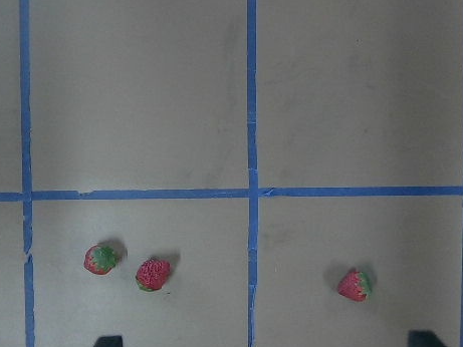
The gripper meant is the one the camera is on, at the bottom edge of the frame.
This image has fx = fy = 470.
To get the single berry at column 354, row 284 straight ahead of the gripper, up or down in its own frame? down
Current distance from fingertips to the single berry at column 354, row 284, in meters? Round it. about 0.36 meters
